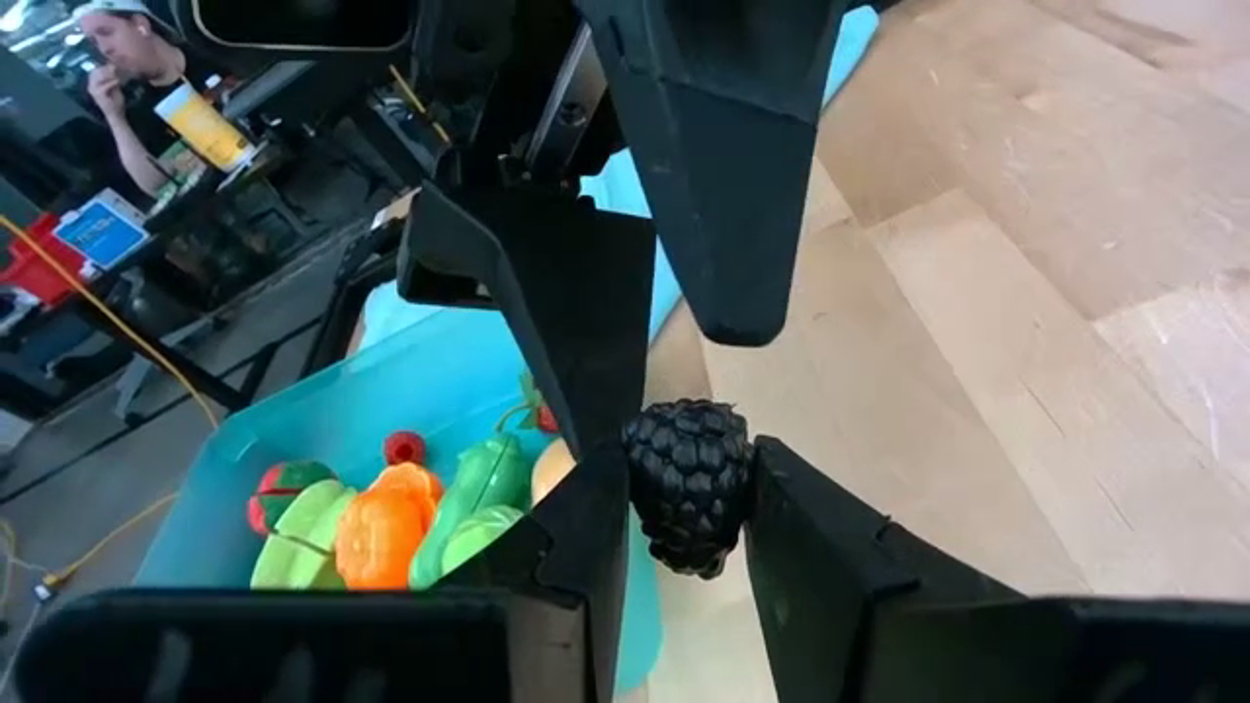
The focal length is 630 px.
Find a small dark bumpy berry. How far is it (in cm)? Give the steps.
Location: (688, 448)
Edge pixels: (687, 401), (687, 573)
Span in the image = 573 − 401 = 172 px
Real span ≈ 2.7 cm
Distance = focal length × real span / span in the image = 630 × 2.7 / 172 = 9.9 cm
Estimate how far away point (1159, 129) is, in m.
0.26
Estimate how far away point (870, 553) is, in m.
0.07
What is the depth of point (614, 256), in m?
0.15
